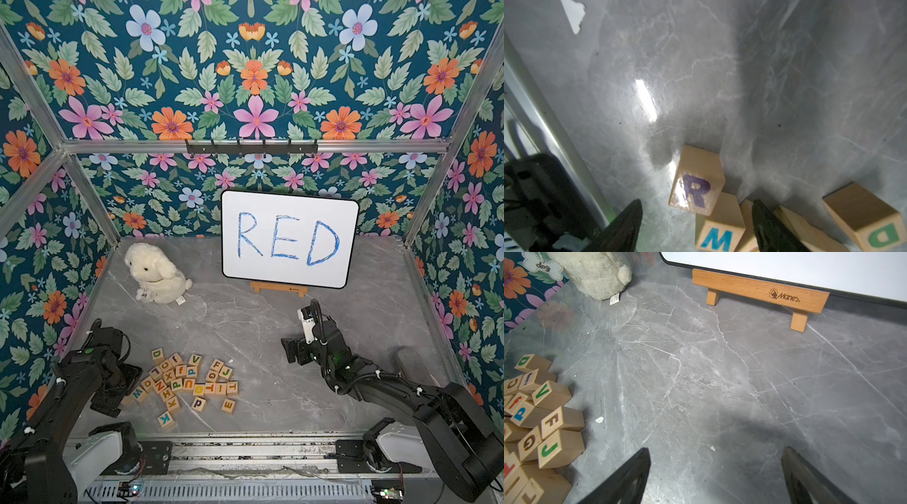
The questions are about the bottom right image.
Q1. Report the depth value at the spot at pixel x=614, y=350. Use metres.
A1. Roughly 0.272 metres from the viewpoint.

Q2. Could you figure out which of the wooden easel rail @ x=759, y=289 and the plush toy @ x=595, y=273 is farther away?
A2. The more distant is the plush toy.

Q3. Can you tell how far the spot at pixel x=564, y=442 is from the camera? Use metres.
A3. I'd estimate 0.177 metres.

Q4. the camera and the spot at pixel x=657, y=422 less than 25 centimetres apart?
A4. Yes.

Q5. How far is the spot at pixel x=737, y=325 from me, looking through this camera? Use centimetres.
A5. Its depth is about 23.3 centimetres.

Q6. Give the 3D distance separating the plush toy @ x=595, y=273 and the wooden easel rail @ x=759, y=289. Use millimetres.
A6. Approximately 347 millimetres.

